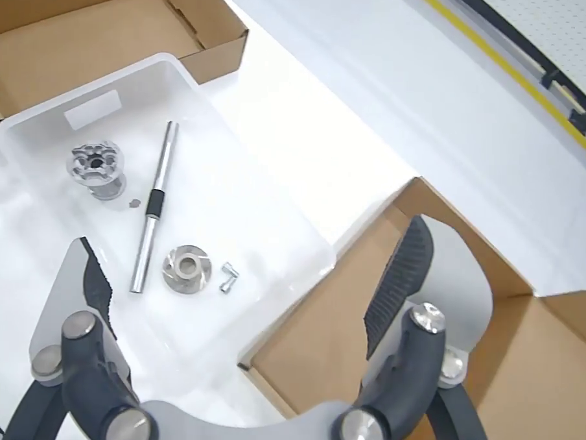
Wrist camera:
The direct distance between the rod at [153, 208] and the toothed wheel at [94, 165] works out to 7.7 cm.
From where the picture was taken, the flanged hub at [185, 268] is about 34.9 cm away.
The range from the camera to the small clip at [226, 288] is 35.4 cm.
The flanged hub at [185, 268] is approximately 5.4 cm in width.
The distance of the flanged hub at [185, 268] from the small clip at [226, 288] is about 5.1 cm.
